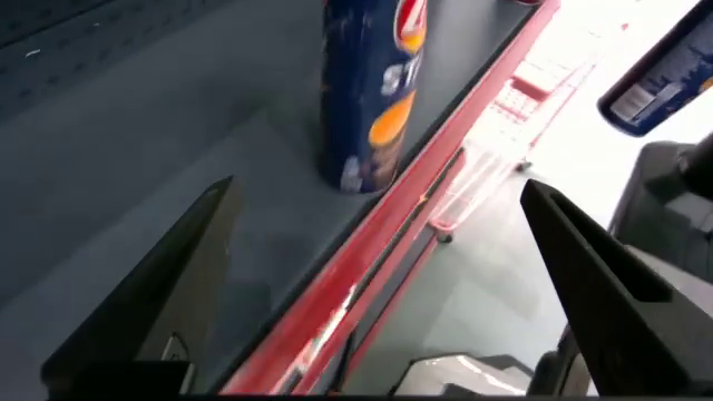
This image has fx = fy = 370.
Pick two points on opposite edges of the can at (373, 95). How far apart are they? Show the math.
Real span ≈ 6.1 cm
Edges: (321, 94), (413, 97)
Span in pixels = √((413 − 321)² + (97 − 94)²) = 92 px
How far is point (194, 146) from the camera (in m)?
0.321
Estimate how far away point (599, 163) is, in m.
1.610
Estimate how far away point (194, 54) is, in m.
0.386
